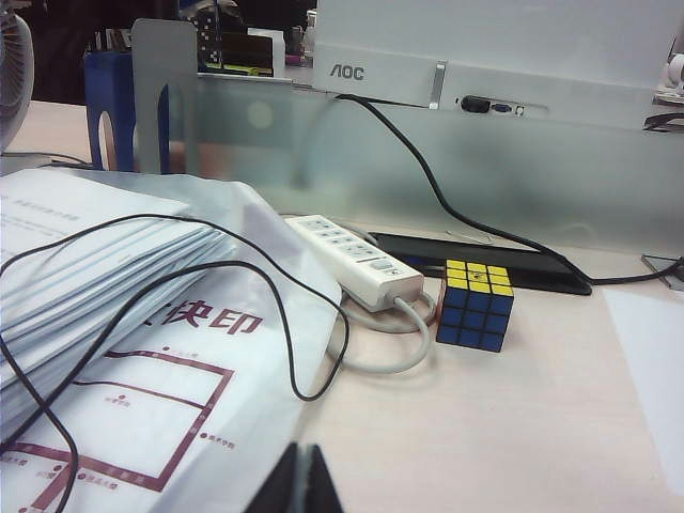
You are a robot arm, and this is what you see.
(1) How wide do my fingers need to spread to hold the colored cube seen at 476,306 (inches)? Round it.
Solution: Approx. 2 inches
